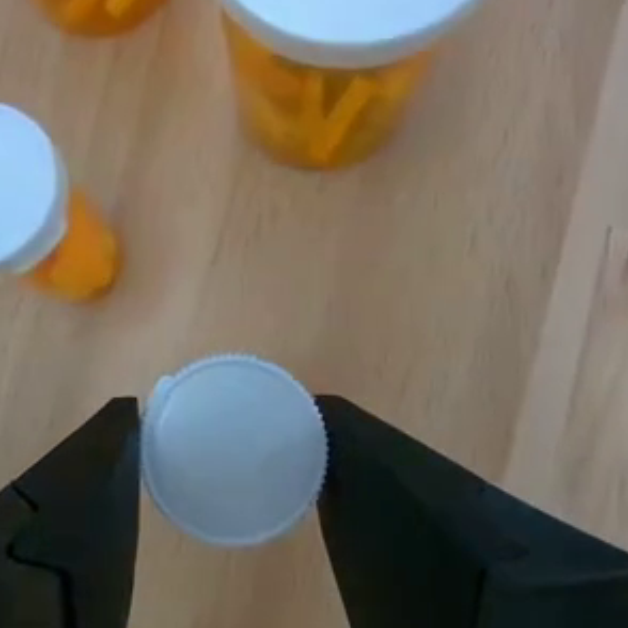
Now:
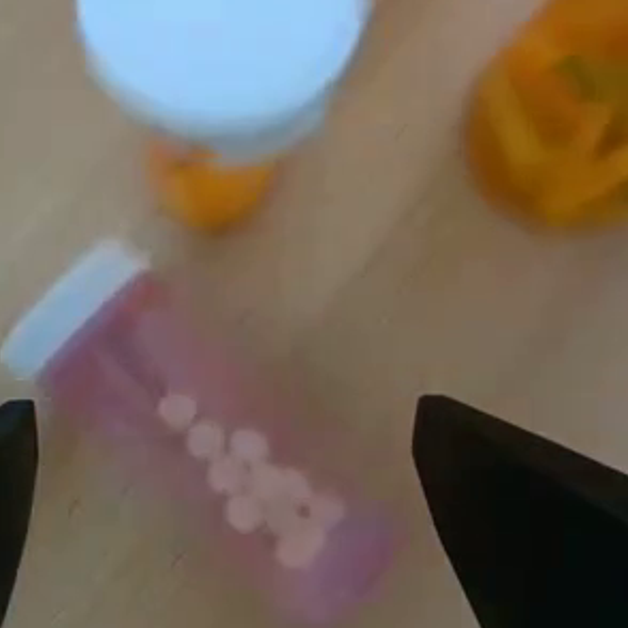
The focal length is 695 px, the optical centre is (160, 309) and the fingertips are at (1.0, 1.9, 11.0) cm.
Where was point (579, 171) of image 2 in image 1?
[320, 124]
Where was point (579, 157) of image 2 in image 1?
[316, 116]
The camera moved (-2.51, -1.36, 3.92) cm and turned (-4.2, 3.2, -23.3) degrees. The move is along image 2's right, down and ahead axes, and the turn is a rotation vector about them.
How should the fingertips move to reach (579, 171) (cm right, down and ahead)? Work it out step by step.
Match in image 1: (320, 124)
Lens distortion: small
With the camera's turn undone = (320, 124) rotated by (4.2, -3.2, 23.3) degrees = (353, 144)
Disparity in x = 353 − 579 = -226 px
Pixels from centre = 353 − 160 = 193 px
Depth = (focal length × move right − pixels from centre × move ahead) ÷ disparity = (695 × (-2.51) − 193 × 3.92) ÷ (-226) = (-1744.45 − 756.56) ÷ (-226) = -2501.01 ÷ (-226) = 11.1 cm
Right of the camera = (x − centre x) × depth ÷ focal length = (579 − 160) × 11.1 ÷ 695 = 6.7 cm
Down from the camera = (y − centre y) × depth ÷ focal length = (171 − 309) × 11.1 ÷ 695 = -2.2 cm
Offset = (right, down, depth) − fingertips = (6.7, -2.2, 11.1) − (1.0, 1.9, 11.0) = (5.7, -4.1, 0.1) cm
Between the fingers? no
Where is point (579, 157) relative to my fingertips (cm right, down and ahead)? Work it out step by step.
Match in image 1: (316, 116)
Lens distortion: small
With the camera's turn undone = (316, 116) rotated by (4.2, -3.2, 23.3) degrees = (353, 135)
Disparity in x = 353 − 579 = -226 px
Pixels from centre = 353 − 160 = 193 px
Depth = (focal length × move right − pixels from centre × move ahead) ÷ disparity = (695 × (-2.51) − 193 × 3.92) ÷ (-226) = (-1744.45 − 756.56) ÷ (-226) = -2501.01 ÷ (-226) = 11.1 cm
Right of the camera = (x − centre x) × depth ÷ focal length = (579 − 160) × 11.1 ÷ 695 = 6.7 cm
Down from the camera = (y − centre y) × depth ÷ focal length = (157 − 309) × 11.1 ÷ 695 = -2.4 cm
Offset = (right, down, depth) − fingertips = (6.7, -2.4, 11.1) − (1.0, 1.9, 11.0) = (5.7, -4.3, 0.1) cm
Between the fingers? no
